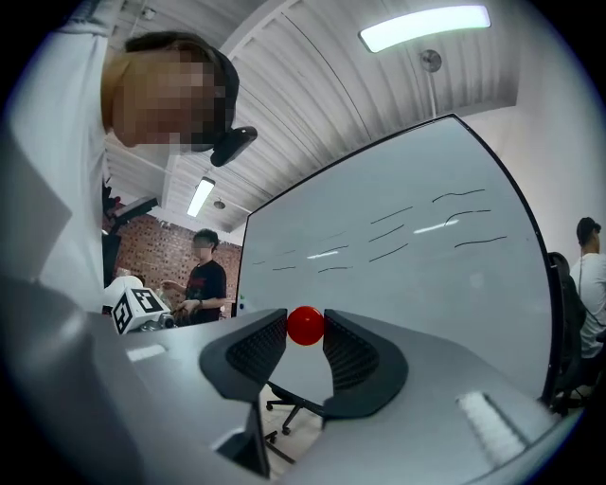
I need to know which of the spot at (x=274, y=178) and the spot at (x=421, y=242) is farther from the camera. Out of the spot at (x=274, y=178) and the spot at (x=421, y=242), the one further from the camera is the spot at (x=274, y=178).
Distance to the spot at (x=334, y=152) exceeds distance to the spot at (x=407, y=170) by how much? Report lengths in inches. The range offset of the spot at (x=334, y=152) beyond the spot at (x=407, y=170) is 54.0 in.
depth from camera for the spot at (x=356, y=209)
Report lengths in inches. From the lens, the spot at (x=356, y=209) is about 17.4 in away.
Compute the depth of the spot at (x=365, y=137) in camera coordinates. Report lengths in inches. In this image, the depth of the spot at (x=365, y=137) is roughly 58.7 in.
Give the depth of the spot at (x=313, y=321) relative to the camera. Report lengths in inches. Measured from the camera, the spot at (x=313, y=321) is 3.9 in away.
Estimate the real-world distance between the spot at (x=407, y=170) and the spot at (x=365, y=137). Report lengths in inches. The Euclidean distance from the spot at (x=407, y=170) to the spot at (x=365, y=137) measures 63.8 in.
